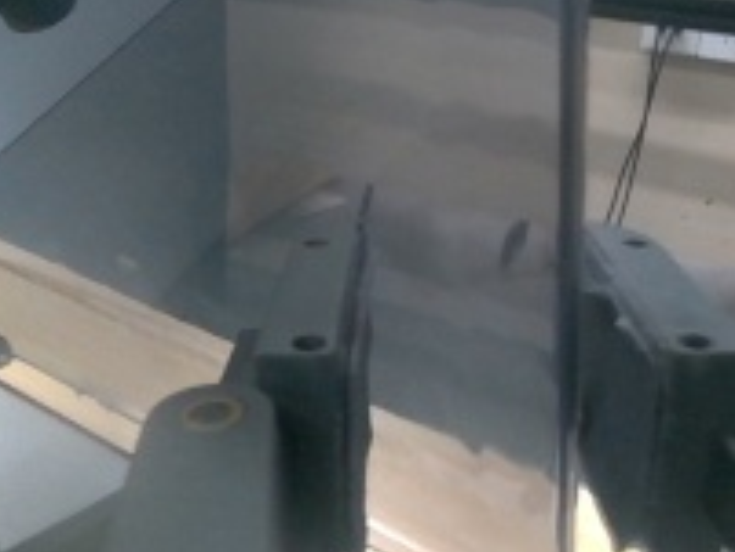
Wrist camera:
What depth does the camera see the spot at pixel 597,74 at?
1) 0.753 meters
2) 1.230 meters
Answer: 2
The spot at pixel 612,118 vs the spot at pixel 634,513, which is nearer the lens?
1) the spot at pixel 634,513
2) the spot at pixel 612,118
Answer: 1
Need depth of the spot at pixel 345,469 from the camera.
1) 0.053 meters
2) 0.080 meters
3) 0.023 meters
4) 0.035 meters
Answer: 2
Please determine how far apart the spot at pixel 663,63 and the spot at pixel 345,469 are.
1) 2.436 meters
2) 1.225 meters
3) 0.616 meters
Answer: 2
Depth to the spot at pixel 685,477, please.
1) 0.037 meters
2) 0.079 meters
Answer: 2
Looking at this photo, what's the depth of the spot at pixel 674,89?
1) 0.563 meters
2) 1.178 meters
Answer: 2
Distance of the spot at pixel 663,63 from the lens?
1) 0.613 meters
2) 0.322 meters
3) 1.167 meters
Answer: 3
